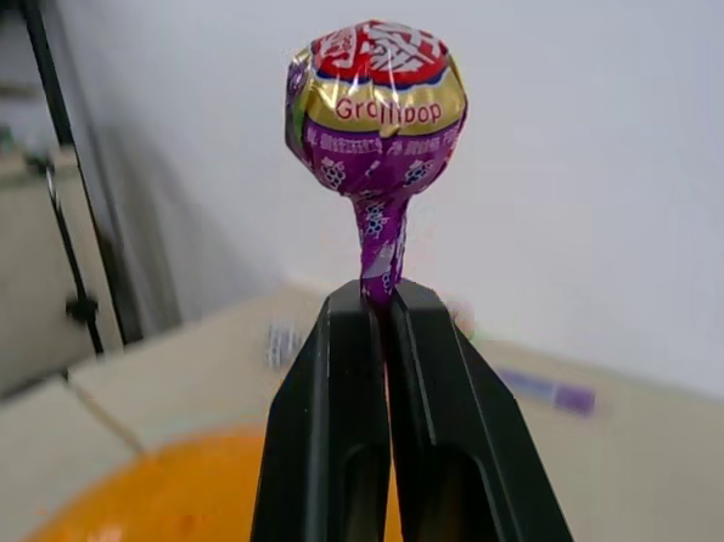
Is the surface at <346, 376> farther from the camera than the surface at <66, 297>? Return a boolean.
false
Say the depth of the purple lollipop. I need it in inches. Leave out the unit. If it isn't there, say 'null'.
2.9
Along the viewing direction, how far away is the surface at <428, 325> (inches)? Leave out the unit.
3.0
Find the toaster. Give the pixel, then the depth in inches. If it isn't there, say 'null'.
null
